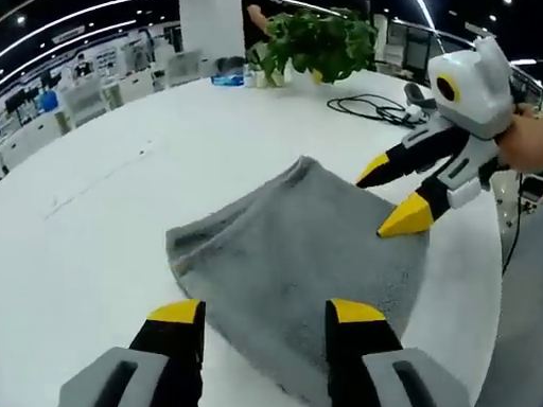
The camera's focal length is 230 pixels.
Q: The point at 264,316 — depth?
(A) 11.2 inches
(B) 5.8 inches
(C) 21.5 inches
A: B
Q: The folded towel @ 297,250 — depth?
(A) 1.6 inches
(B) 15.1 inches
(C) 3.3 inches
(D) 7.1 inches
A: D
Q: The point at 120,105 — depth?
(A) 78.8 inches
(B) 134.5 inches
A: A
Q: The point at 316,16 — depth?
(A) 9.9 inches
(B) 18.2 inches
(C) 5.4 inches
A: B
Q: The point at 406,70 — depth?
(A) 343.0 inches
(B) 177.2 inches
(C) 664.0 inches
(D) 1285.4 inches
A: B
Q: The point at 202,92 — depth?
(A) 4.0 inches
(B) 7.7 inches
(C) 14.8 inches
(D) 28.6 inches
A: D
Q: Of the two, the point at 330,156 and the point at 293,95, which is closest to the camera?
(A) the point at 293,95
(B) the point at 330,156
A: B
